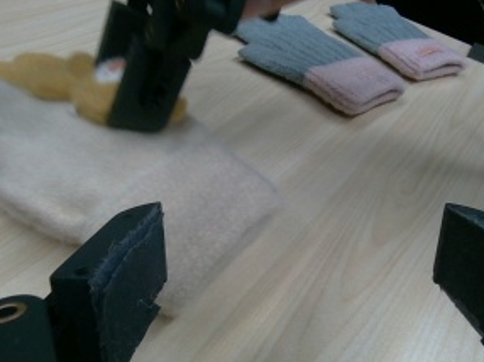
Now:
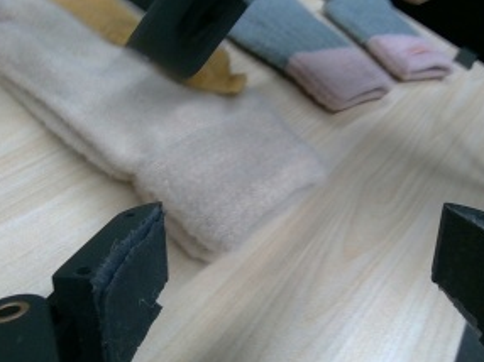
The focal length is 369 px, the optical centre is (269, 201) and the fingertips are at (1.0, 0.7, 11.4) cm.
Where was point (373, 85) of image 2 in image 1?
[387, 87]
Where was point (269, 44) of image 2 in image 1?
[286, 63]
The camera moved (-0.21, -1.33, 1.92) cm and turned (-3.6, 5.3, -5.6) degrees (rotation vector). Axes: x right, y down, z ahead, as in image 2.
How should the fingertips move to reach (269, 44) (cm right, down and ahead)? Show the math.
Match in image 1: (286, 63)
Lens distortion: small
Corrected for the turn = (286, 63) rotated by (3.6, -5.3, 5.6) degrees = (267, 37)
Parallax in y = 37 - 44 = -7 px, too small to triangulate
Depth by eye ≈ 27.2 cm
Right of the camera = (x - centre x) × depth / focal length = (269 - 269) × 27.2 / 369 = 0.0 cm
Down from the camera = (y - centre y) × depth / focal length = (44 - 201) × 27.2 / 369 = -11.6 cm
Offset = (right, down, depth) - fingertips = (0.0, -11.6, 27.2) - (1.0, 0.7, 11.4) = (-1.0, -12.3, 15.8) cm
Between the fingers? no
